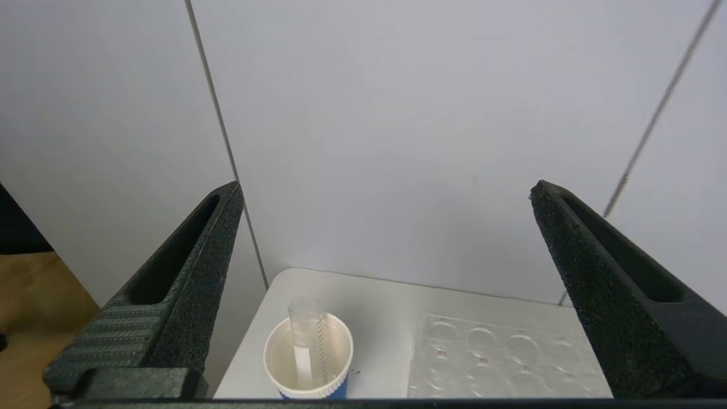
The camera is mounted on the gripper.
From the camera's viewpoint, the closer of pixel column 397, row 190 and pixel column 313, row 374 is pixel column 313, row 374.
As for pixel column 386, row 149 and pixel column 494, row 94, the farther away is pixel column 386, row 149.
Pixel column 313, row 374 and pixel column 397, row 190 sit about 7.9 in from each other.
Looking through the camera, pixel column 150, row 320 is about 2.7 in away.
The 3D distance between pixel column 494, row 94 and pixel column 386, row 149 comes to 4.5 in.
The direct distance between pixel column 431, row 117 and pixel column 470, row 266 works out to 7.9 in.
Between pixel column 431, row 117 and pixel column 470, row 266, the nearer to the camera turns out to be pixel column 431, row 117.
